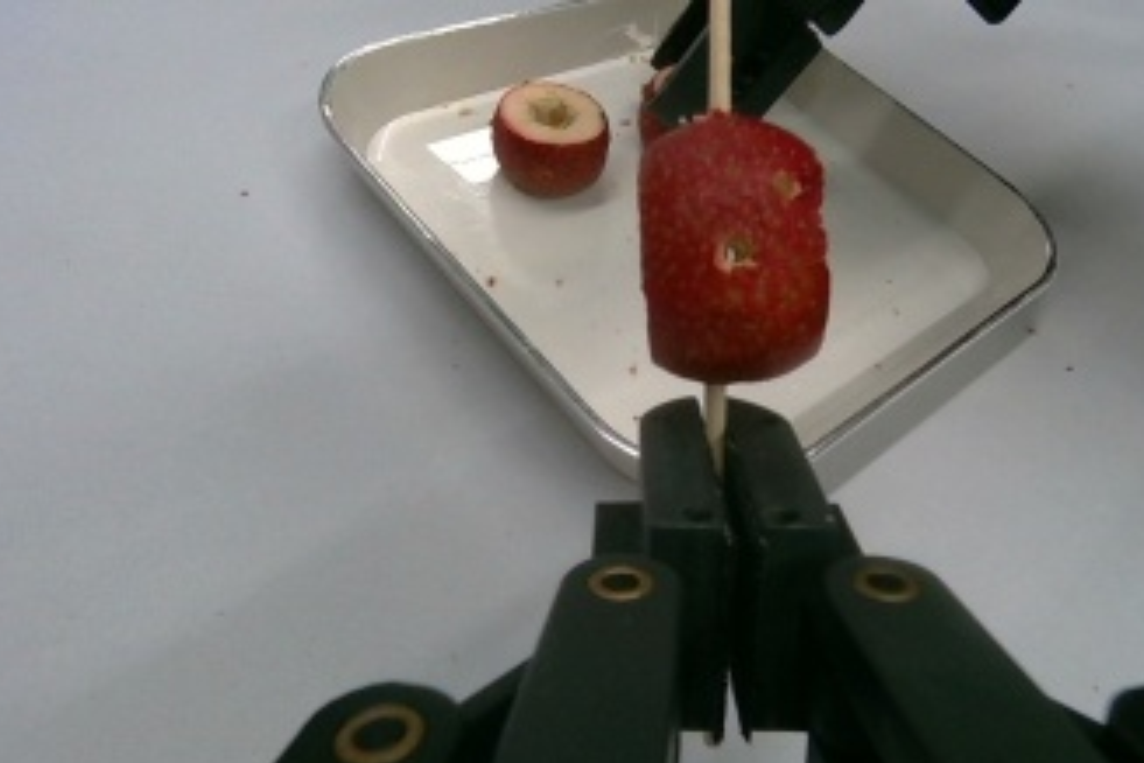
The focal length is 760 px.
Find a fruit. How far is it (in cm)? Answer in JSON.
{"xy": [736, 274], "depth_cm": 8.0}
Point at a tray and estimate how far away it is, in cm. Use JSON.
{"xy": [942, 239], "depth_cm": 21.7}
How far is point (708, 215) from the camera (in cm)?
8.0
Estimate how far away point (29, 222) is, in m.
0.162
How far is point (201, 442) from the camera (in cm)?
14.0
